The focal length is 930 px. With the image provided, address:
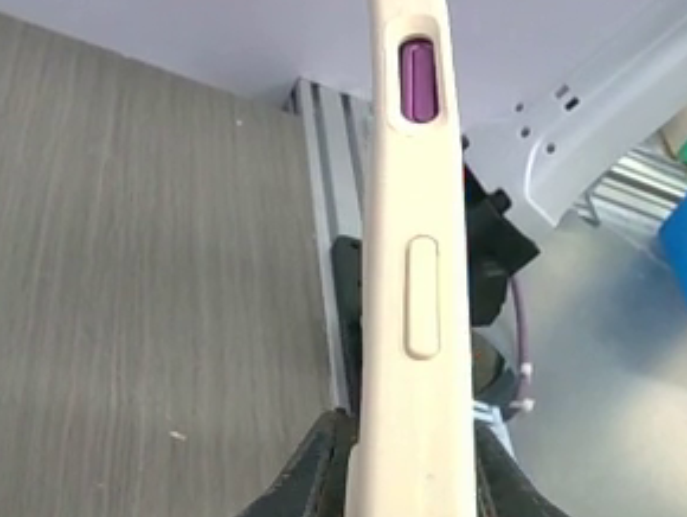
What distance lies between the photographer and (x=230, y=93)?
772mm

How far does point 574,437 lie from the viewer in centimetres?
64.3

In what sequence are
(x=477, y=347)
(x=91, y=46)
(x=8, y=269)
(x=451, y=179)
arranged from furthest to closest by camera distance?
(x=91, y=46), (x=477, y=347), (x=8, y=269), (x=451, y=179)

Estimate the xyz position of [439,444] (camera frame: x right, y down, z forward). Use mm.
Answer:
(9, 18, 88)

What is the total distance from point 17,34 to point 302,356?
325 mm

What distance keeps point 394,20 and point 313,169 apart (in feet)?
1.994

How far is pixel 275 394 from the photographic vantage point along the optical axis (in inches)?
21.76

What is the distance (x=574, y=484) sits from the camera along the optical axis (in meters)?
0.607

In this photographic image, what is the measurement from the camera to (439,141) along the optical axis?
0.118 metres

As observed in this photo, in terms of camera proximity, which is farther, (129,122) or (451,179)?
(129,122)

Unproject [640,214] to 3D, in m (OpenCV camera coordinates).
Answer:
(0.310, -0.046, 0.952)

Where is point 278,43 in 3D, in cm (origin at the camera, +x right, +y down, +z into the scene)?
(-5.4, -18.1, 80.9)

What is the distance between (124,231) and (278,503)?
51.4cm

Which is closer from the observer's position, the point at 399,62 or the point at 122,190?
the point at 399,62

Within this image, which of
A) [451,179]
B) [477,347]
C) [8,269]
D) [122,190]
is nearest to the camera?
[451,179]

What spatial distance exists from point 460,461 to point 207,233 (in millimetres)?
556

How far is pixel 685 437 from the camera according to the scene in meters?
0.704

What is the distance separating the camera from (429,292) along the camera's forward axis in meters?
0.101

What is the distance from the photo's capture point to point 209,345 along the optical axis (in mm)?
560

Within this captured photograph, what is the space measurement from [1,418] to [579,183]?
1.062ft

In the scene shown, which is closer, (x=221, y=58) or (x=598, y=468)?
(x=598, y=468)

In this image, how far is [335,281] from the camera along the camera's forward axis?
0.655m

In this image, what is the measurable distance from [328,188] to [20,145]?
227 mm
